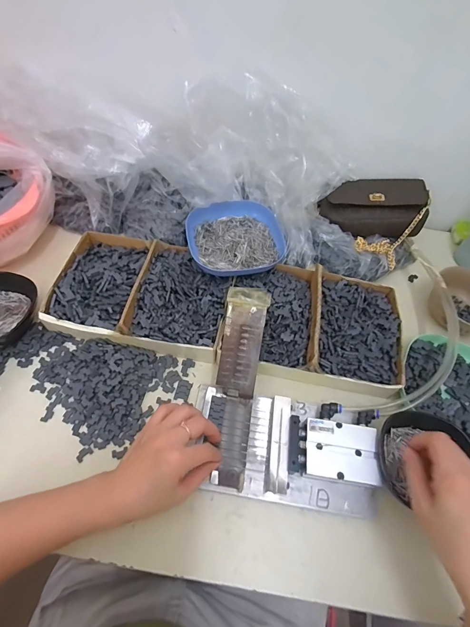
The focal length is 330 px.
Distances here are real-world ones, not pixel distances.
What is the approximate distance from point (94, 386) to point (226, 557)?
0.800 ft

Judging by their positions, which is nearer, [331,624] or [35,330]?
[35,330]

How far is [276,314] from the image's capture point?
0.46 metres

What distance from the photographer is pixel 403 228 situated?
53.2 cm

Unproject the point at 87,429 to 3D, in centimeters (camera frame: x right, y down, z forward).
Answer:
(-17.7, 14.0, 39.0)

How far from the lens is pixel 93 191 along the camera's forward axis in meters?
0.53

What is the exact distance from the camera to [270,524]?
14.04 inches

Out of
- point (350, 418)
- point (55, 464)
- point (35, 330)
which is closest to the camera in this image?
point (55, 464)

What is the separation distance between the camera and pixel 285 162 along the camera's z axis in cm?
51.4

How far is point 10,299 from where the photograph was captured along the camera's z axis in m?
0.46

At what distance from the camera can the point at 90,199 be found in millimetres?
537

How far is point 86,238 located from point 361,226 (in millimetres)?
447

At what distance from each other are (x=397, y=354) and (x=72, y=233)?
0.55 m

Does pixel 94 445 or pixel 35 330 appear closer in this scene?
pixel 94 445

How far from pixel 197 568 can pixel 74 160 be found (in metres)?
0.52

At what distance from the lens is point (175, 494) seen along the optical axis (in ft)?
1.03

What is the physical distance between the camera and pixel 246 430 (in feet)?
1.27

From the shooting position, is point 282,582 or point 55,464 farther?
point 55,464

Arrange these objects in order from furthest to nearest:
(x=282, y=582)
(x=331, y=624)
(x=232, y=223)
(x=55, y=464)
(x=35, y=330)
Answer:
(x=331, y=624), (x=232, y=223), (x=35, y=330), (x=55, y=464), (x=282, y=582)

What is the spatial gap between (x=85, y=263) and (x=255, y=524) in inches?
16.20

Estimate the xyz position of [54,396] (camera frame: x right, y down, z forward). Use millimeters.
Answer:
(-227, 105, 409)

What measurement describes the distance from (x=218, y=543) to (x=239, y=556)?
2.6 cm

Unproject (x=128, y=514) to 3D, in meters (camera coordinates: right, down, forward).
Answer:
(-0.098, 0.185, 0.298)
